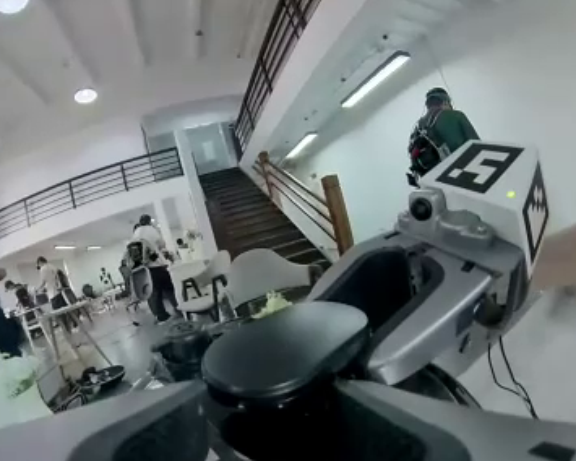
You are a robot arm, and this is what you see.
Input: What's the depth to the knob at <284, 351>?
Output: The depth is 4.0 inches.
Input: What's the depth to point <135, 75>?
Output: The depth is 204.2 inches.
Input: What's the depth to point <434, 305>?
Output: The depth is 4.6 inches.
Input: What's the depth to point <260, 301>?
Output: The depth is 49.8 inches.
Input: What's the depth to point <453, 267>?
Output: The depth is 5.3 inches.
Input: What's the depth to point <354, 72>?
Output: The depth is 117.9 inches.
